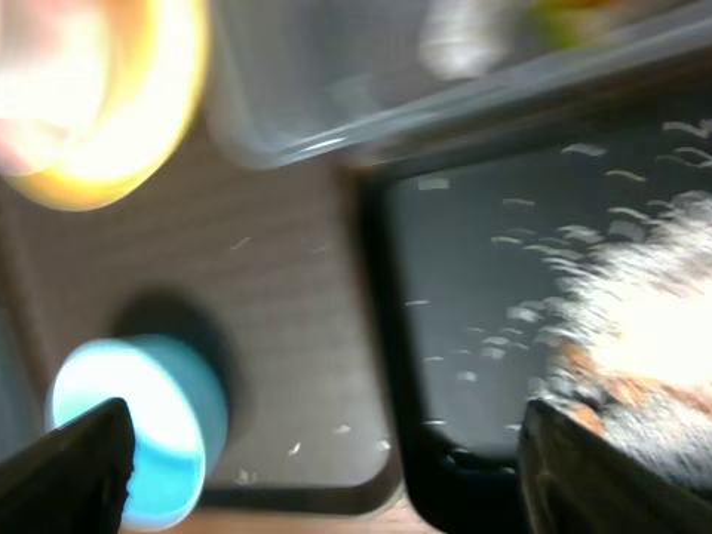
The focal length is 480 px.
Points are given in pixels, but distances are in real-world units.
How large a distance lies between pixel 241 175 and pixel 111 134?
9.5 centimetres

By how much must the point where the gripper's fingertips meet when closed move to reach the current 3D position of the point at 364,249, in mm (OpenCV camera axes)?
(11, -44, 171)

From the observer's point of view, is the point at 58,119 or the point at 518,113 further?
the point at 58,119

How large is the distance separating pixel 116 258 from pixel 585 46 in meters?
0.300

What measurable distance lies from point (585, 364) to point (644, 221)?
0.072 metres

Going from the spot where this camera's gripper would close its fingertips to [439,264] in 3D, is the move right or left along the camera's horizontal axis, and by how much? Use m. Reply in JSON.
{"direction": "right", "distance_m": 0.051}

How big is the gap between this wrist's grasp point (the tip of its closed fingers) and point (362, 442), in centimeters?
20.6

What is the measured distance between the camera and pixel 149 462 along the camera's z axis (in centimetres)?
34.0

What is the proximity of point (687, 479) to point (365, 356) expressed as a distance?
0.536 ft

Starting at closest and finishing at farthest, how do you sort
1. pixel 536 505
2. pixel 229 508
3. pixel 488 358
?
pixel 536 505 < pixel 488 358 < pixel 229 508

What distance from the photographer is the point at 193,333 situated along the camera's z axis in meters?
0.314

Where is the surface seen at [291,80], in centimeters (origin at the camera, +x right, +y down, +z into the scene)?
(-3.5, -10.1, 25.8)

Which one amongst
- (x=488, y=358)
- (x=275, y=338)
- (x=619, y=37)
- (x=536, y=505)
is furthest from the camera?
(x=275, y=338)

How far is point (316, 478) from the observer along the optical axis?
305mm

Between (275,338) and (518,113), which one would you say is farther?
(275,338)

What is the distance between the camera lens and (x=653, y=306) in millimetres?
227

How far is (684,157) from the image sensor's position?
213 millimetres

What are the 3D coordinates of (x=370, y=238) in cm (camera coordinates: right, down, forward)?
(0.7, -1.6, 26.4)

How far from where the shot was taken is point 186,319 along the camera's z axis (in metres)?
0.313

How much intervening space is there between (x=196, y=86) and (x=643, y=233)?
0.797ft

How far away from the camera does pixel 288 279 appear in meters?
0.283

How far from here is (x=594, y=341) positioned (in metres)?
0.239

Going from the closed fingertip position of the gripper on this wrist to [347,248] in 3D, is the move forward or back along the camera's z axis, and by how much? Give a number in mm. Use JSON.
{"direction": "forward", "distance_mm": 172}

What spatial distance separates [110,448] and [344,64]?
216mm

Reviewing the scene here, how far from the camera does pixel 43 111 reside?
0.847 feet

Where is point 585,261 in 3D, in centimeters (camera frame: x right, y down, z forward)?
(10.7, -0.2, 23.3)

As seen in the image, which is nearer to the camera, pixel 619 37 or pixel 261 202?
pixel 619 37
